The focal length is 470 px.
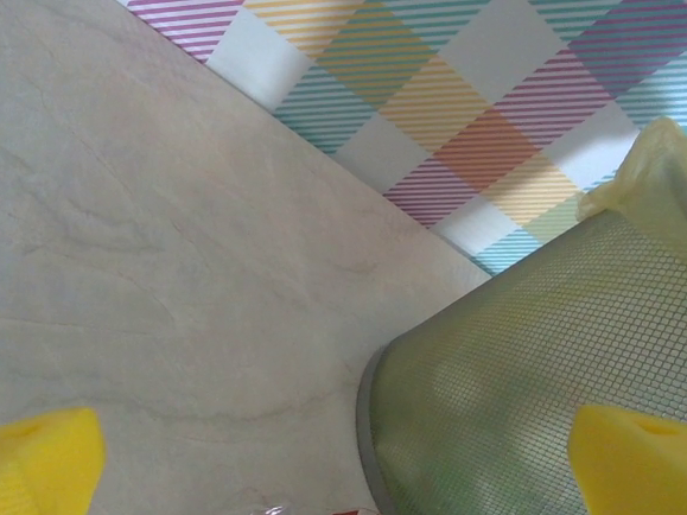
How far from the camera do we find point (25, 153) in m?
0.310

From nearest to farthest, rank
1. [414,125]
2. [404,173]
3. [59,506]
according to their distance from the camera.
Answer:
[59,506] → [414,125] → [404,173]

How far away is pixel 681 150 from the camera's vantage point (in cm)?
27.3

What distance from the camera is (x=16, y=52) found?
34.3 cm

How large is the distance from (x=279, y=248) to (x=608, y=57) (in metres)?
0.370

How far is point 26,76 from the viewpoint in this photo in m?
0.338

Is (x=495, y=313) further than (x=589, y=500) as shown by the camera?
Yes

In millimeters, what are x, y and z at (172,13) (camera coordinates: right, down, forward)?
(-168, -240, 449)

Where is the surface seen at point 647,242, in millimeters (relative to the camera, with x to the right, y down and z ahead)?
(170, -8, 264)

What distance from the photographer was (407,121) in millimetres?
523

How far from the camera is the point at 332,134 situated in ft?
1.778

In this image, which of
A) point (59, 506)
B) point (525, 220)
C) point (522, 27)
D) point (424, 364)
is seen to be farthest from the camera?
point (525, 220)

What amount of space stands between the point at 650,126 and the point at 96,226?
0.378 m

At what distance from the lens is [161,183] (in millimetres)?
374

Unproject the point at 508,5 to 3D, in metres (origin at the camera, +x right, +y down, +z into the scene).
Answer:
(0.151, -0.231, 0.426)

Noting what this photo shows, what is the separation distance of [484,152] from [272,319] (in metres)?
0.328

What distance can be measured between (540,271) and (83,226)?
1.042 feet

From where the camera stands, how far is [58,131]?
335mm

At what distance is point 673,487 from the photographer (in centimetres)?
6.8

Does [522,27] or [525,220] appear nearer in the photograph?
[522,27]

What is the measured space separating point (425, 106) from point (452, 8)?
0.335ft

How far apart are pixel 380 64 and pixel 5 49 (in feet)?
1.065

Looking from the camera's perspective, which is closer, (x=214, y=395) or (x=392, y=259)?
(x=214, y=395)
